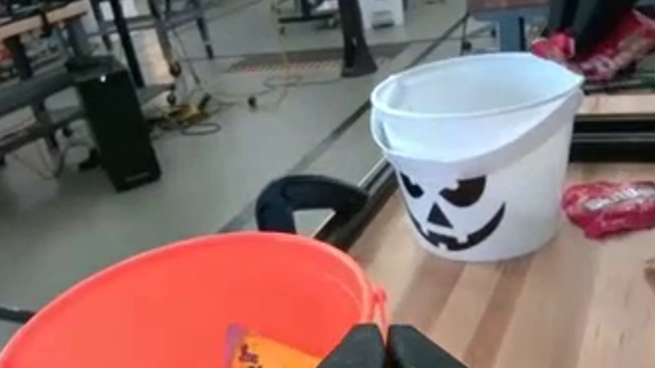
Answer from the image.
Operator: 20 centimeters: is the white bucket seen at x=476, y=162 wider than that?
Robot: No.
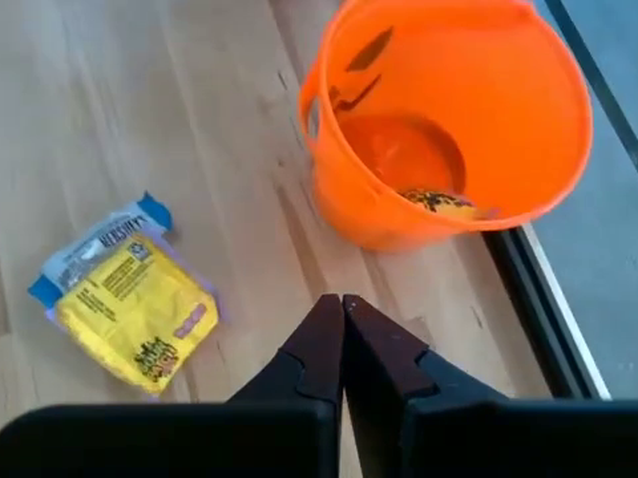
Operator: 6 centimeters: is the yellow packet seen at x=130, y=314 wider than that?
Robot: Yes.
